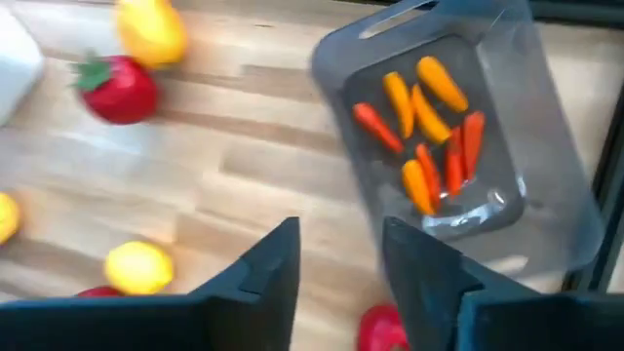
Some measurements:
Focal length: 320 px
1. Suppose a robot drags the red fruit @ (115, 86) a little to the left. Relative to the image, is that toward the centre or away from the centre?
away from the centre
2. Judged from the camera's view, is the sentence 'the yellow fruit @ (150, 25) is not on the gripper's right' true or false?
true
